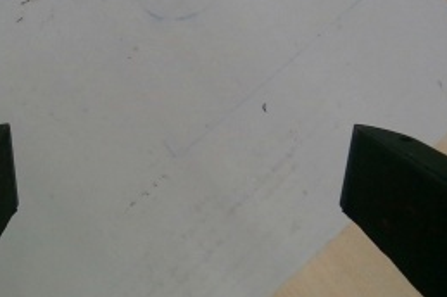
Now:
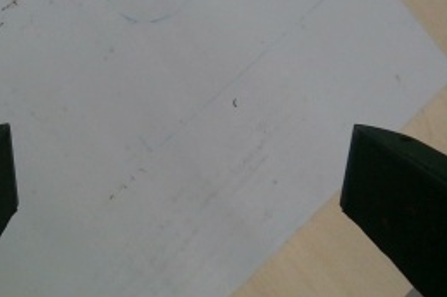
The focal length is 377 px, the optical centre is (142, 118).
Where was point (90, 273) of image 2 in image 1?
[108, 283]
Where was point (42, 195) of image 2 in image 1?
[60, 200]
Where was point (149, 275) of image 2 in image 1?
[169, 286]
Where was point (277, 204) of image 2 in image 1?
[306, 216]
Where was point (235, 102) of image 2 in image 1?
[265, 107]
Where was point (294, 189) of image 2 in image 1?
[325, 200]
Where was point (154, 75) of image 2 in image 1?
[180, 76]
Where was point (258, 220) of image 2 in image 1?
[285, 232]
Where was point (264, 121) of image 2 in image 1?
[295, 128]
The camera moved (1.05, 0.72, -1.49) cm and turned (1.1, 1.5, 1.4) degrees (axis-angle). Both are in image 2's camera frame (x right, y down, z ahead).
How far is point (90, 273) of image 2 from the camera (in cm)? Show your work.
Match in image 1: (108, 283)
Lens distortion: small
Without the rotation = (108, 283) rotated by (-1.1, -1.5, -1.4) degrees = (102, 293)
Disparity in y = 293 − 273 = 20 px
Pixels from centre = 293 − 118 = 175 px
Depth = (focal length × move down − pixels from centre × move ahead) ÷ disparity = (377 × 0.72 − 175 × (-1.49)) ÷ 20 = (271.44 − (-260.75)) ÷ 20 = 532.19 ÷ 20 = 26.6 cm
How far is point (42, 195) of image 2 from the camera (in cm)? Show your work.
Match in image 1: (60, 200)
Lens distortion: small
Without the rotation = (60, 200) rotated by (-1.1, -1.5, -1.4) degrees = (51, 210)
Disparity in y = 210 − 195 = 15 px
Pixels from centre = 210 − 118 = 92 px
Depth = (focal length × move down − pixels from centre × move ahead) ÷ disparity = (377 × 0.72 − 92 × (-1.49)) ÷ 15 = (271.44 − (-137.08)) ÷ 15 = 408.52 ÷ 15 = 27.2 cm
